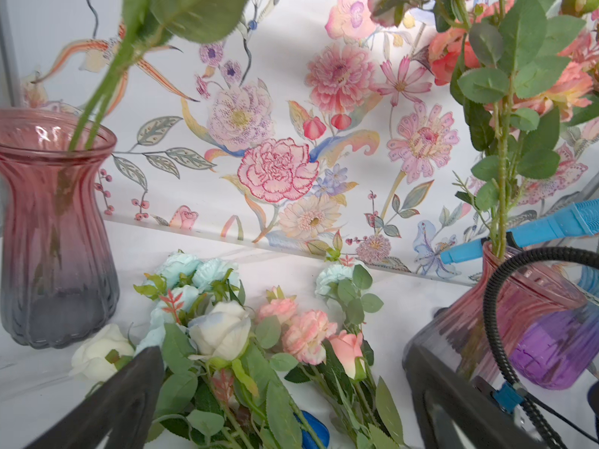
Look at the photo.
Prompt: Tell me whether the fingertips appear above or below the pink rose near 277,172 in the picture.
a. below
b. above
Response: a

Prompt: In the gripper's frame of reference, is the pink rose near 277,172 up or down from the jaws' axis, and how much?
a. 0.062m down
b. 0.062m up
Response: a

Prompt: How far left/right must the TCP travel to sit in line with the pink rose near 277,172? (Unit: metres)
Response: 0.015m left

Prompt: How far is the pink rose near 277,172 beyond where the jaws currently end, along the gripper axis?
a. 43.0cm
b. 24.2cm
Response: a

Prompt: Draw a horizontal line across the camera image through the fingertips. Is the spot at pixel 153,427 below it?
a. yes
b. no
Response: a

